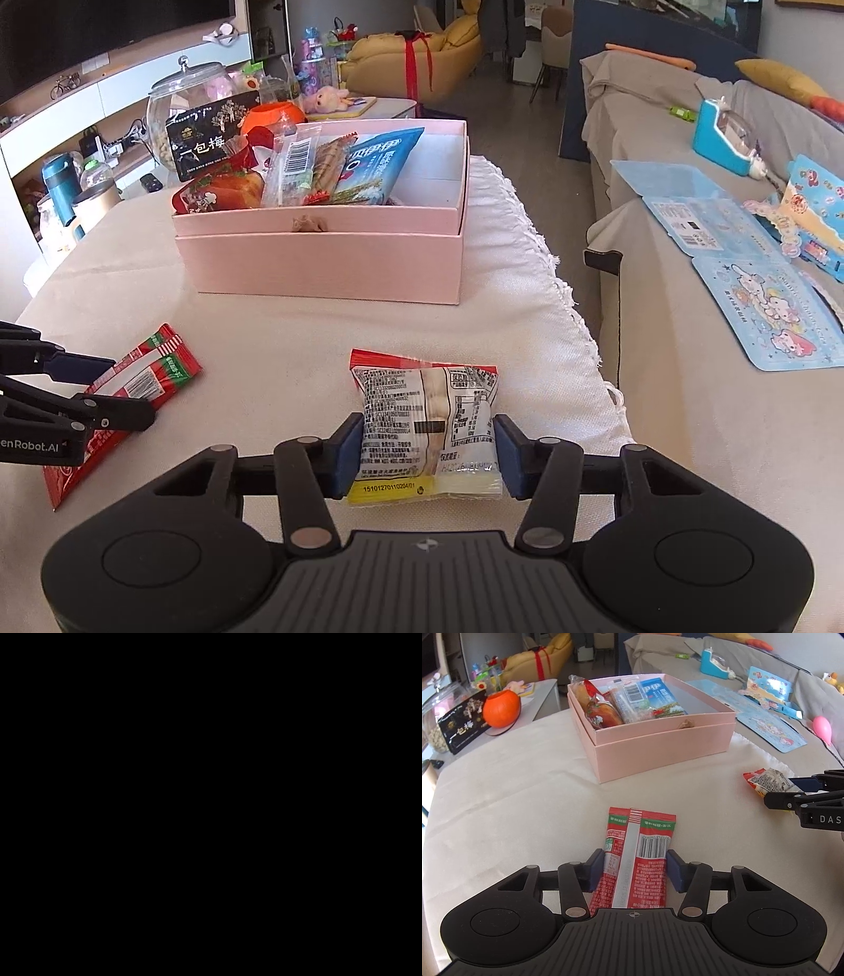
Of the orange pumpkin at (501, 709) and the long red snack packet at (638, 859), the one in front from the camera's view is the long red snack packet.
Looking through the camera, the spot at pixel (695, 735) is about 8.7 in away.
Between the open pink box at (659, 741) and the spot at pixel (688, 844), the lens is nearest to the spot at pixel (688, 844).
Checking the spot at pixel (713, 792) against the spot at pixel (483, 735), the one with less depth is the spot at pixel (713, 792).
